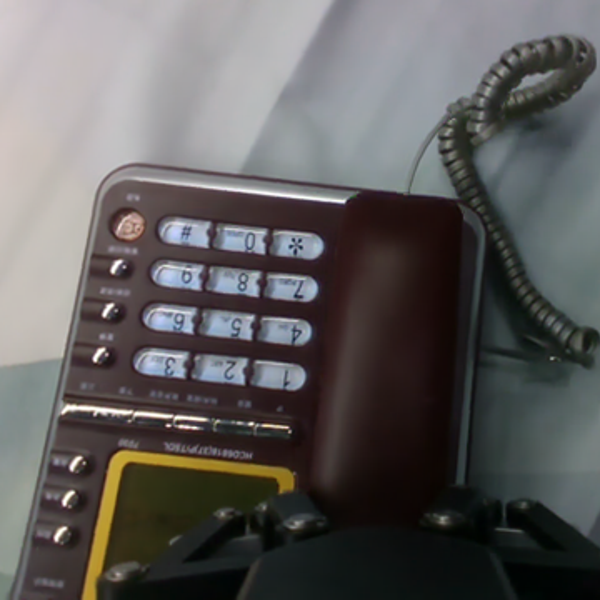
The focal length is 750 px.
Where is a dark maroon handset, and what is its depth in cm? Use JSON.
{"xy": [380, 472], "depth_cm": 27.0}
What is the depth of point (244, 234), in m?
0.31
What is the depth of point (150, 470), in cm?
28.9
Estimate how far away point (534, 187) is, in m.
0.34
